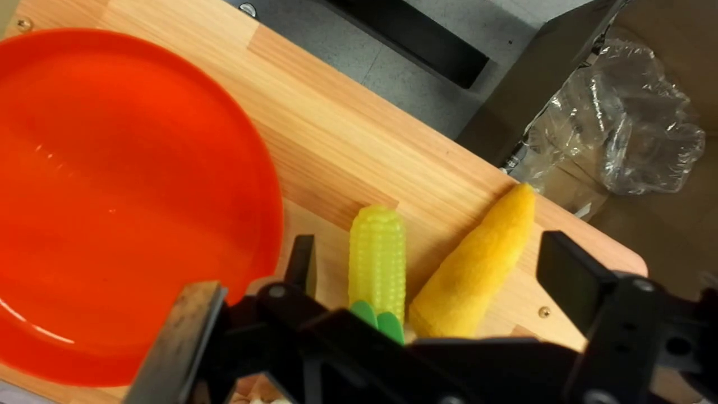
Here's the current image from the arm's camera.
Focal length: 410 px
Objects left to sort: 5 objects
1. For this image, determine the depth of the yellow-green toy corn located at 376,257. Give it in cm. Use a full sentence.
The distance from the camera to the yellow-green toy corn located at 376,257 comes out to 22.4 centimetres.
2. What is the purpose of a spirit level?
A spirit level is used to check whether a surface is horizontal or vertical.
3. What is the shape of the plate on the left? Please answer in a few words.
Round and shallow.
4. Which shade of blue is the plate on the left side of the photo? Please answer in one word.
Orange-red.
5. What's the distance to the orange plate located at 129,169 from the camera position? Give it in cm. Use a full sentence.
The camera sees the orange plate located at 129,169 at a depth of 22.8 centimetres.
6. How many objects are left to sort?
There are 5 objects left to sort.
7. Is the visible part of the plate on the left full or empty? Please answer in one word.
Empty.
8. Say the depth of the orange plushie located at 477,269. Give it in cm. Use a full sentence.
Along the camera's viewing axis, the orange plushie located at 477,269 is 23.4 centimetres out.
